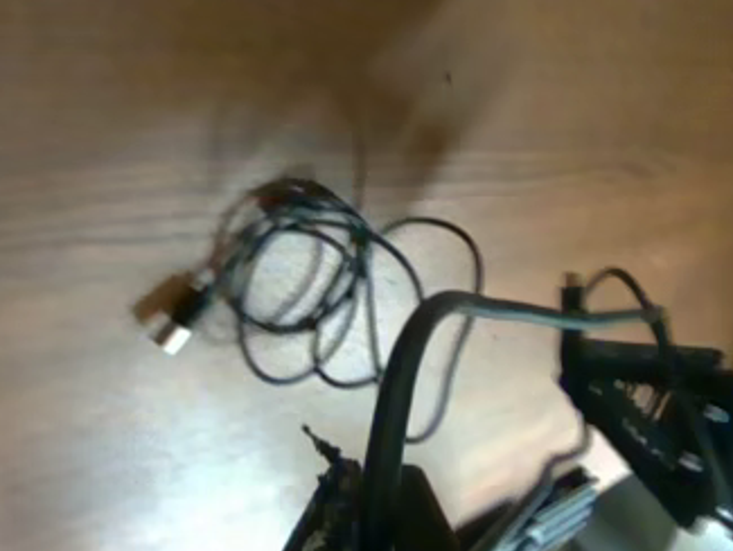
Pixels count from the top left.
The surface at (x=677, y=509) or the surface at (x=280, y=488), which one's closer?
Answer:
the surface at (x=677, y=509)
Not the pixel distance, the real one: how far is the surface at (x=670, y=75) from the surface at (x=677, y=509)?
Answer:
about 34.4 centimeters
How far is the surface at (x=98, y=105) from where the picture was taken?
Answer:
about 27.5 centimeters
whats closer to the camera the surface at (x=670, y=75) or the surface at (x=698, y=405)
Answer:
the surface at (x=698, y=405)
How far does the surface at (x=698, y=405) sit from the surface at (x=98, y=105)?
Answer:
about 26.0 centimeters
How far is the surface at (x=668, y=23) from where the picture was taken?
Answer:
about 48.4 centimeters
Depth estimate for the surface at (x=107, y=186), please.
Answer:
about 29.1 centimeters
